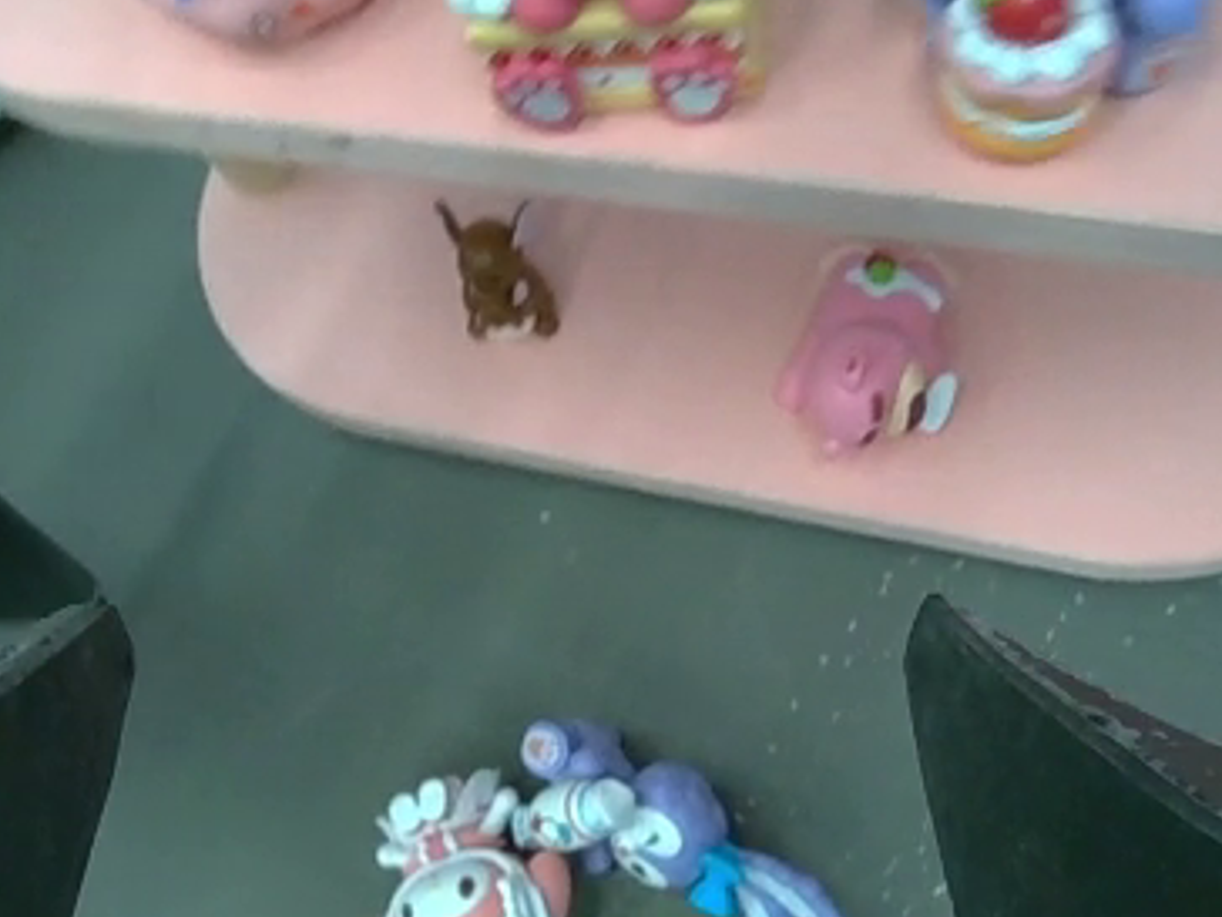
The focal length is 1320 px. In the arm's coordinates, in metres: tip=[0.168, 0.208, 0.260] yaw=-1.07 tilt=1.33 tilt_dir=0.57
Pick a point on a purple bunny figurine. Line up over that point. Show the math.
Purple bunny figurine: pixel (673, 848)
Where the gripper would land: (758, 891)
Gap right in the picture ~ -0.022 m
Gap up in the picture ~ 0.011 m
Picture right, in the arm's axes = (cos(yaw), sin(yaw)) = (cos(-1.07), sin(-1.07)) = (0.480, -0.877)
Picture up, in the arm's axes = (-sin(yaw), cos(yaw)) = (0.877, 0.480)
Move = gap right * picture right + gap up * picture up = -0.022 * (0.480, -0.877) + 0.011 * (0.877, 0.480) = (-0.001, 0.025) m
New position = tip + move = (0.168, 0.208) + (-0.001, 0.025) = (0.167, 0.233) m
Distance to move = sqrt((-0.001)**2 + 0.025**2) = 0.025 m
Lined up before the move (within 0.02 m)? 0.025 >= 0.02, so no
